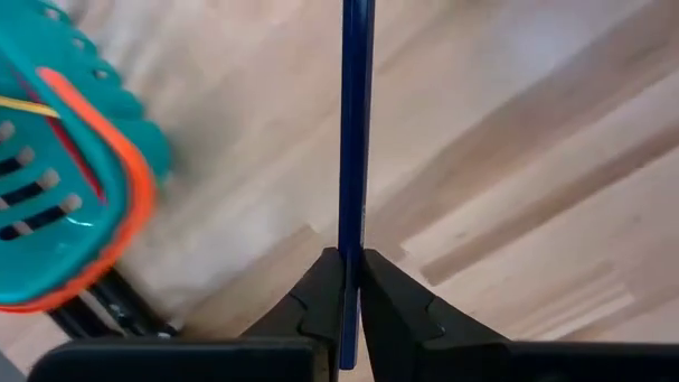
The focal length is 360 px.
If you compare the dark blue pencil @ (x=352, y=146) and the yellow pencil @ (x=8, y=102), the one nearest the gripper jaws is the dark blue pencil.
